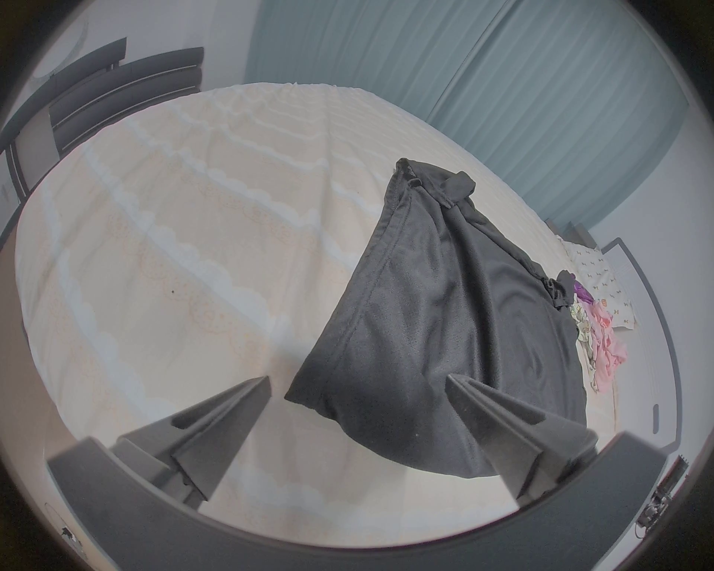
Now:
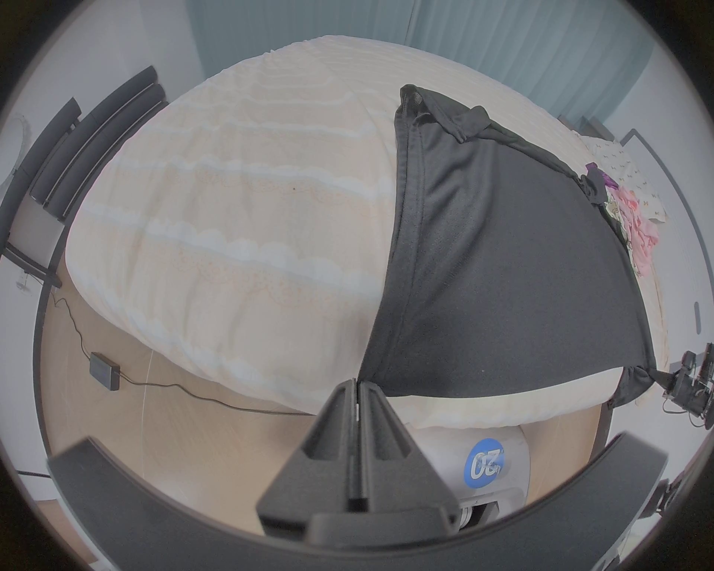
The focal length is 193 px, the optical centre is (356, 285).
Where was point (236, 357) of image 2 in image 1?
moved
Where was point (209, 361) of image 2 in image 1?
moved
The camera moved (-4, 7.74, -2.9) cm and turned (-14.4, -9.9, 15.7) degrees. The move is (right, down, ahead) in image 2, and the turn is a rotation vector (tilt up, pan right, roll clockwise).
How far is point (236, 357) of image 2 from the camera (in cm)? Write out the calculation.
In image 1: it moved, so can't triangulate
Depth by eye ≈ 9.6 cm
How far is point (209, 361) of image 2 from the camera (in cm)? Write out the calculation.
In image 1: it moved, so can't triangulate
Depth by eye ≈ 9.5 cm
